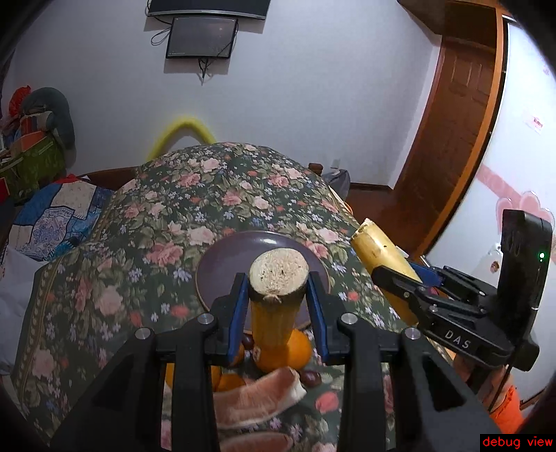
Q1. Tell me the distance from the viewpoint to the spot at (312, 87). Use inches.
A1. 51.7 inches

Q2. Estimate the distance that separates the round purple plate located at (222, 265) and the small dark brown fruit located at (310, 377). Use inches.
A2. 8.0 inches

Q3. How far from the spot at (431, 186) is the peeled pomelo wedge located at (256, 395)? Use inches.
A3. 87.9 inches

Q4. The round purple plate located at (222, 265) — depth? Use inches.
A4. 12.4 inches

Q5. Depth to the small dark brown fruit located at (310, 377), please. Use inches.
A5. 7.6 inches

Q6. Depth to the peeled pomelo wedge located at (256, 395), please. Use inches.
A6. 6.0 inches

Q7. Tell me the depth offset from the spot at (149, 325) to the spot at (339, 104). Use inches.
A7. 49.6 inches

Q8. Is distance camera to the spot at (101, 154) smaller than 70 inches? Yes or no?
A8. yes

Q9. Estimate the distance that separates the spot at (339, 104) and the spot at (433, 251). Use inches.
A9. 51.6 inches

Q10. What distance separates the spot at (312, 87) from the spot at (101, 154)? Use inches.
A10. 63.0 inches

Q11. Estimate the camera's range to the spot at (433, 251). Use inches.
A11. 46.1 inches

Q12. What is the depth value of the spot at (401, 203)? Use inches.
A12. 82.0 inches

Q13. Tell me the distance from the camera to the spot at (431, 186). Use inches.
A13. 66.5 inches

